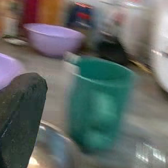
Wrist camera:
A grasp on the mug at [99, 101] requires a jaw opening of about 66 mm.
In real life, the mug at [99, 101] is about 118 mm long.
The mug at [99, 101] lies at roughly 228 mm from the camera.
